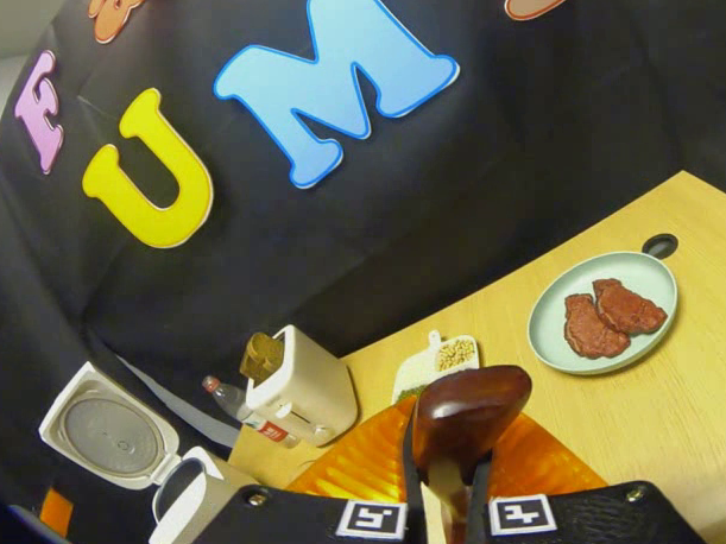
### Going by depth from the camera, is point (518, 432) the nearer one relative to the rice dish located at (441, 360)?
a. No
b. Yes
b.

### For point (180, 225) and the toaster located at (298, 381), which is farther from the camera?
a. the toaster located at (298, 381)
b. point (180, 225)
b.

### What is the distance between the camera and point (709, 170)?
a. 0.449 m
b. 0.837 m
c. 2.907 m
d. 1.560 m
a.

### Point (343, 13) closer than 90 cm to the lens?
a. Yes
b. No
a.

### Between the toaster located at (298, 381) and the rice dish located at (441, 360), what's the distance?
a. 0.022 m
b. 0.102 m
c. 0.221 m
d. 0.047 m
c.

